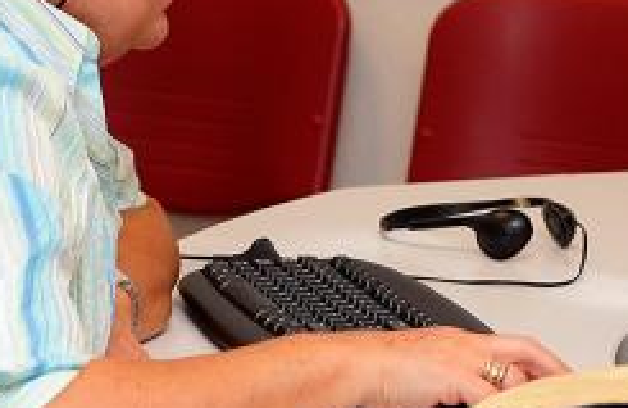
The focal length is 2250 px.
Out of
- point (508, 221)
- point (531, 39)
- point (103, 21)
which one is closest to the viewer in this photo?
point (103, 21)

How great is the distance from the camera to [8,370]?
1570 mm

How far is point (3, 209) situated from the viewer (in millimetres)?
1615

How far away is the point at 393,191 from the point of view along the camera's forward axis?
271 centimetres

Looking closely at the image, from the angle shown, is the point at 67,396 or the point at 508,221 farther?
the point at 508,221

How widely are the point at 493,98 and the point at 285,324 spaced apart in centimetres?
138

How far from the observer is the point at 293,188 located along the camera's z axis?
350cm

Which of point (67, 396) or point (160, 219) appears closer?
point (67, 396)

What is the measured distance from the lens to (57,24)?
6.01 feet

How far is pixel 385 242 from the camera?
2469mm

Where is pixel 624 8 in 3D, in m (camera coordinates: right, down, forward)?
(0.45, -0.28, 3.24)

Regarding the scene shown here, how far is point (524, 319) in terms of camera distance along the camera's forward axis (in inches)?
85.7

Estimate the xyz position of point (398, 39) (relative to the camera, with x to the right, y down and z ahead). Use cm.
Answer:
(14, -27, 363)

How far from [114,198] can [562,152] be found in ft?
3.92

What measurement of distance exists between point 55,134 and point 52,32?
0.13 meters

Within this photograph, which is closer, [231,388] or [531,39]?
[231,388]

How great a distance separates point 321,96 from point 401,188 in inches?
29.3

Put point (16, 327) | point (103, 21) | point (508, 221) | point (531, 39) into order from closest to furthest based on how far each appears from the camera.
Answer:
point (16, 327), point (103, 21), point (508, 221), point (531, 39)

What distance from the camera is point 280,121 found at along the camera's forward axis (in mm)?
3494

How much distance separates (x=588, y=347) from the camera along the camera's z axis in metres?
2.10

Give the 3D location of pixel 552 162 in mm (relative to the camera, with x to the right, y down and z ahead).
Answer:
(350, -60, 3297)

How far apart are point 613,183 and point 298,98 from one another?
782 millimetres

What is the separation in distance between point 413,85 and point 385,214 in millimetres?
1090
